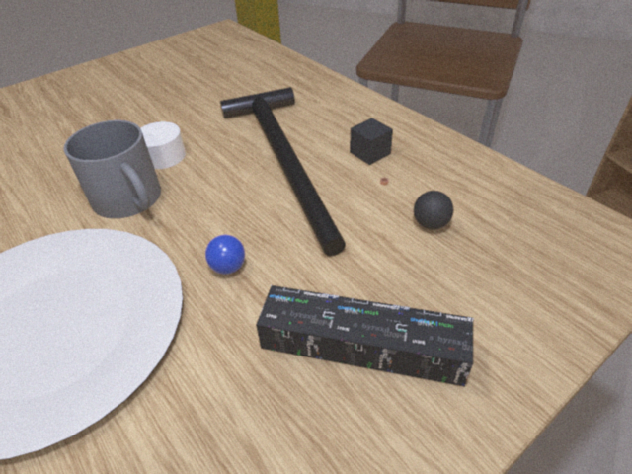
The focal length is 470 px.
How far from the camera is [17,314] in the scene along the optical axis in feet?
1.487

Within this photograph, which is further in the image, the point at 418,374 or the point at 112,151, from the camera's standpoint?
the point at 112,151

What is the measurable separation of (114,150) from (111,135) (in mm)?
21

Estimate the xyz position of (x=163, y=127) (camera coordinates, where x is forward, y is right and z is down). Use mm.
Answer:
(630, -203, -146)

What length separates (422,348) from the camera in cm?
37.2

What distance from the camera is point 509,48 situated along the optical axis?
57.47 inches

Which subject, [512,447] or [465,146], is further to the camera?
[465,146]

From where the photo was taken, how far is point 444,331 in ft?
1.254

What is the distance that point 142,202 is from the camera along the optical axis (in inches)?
20.25

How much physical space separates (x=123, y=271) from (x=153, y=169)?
14.1 cm

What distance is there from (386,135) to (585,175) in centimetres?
145.1

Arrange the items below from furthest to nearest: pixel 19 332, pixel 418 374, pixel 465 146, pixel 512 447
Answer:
1. pixel 465 146
2. pixel 19 332
3. pixel 418 374
4. pixel 512 447

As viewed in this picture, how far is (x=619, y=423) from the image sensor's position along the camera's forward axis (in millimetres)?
1081

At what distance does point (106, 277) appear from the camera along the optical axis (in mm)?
483

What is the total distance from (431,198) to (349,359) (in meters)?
0.196

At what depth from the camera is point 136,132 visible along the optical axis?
21.83 inches

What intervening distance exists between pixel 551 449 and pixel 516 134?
130.1 centimetres

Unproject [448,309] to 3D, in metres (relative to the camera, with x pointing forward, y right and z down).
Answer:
(0.443, 0.125, 0.068)

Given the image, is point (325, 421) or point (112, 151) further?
point (112, 151)

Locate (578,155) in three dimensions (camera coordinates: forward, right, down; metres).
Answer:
(1.823, 1.012, -0.314)

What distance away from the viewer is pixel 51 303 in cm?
46.1

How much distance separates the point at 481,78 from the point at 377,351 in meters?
1.166

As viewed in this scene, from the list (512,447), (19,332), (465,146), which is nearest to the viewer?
(512,447)
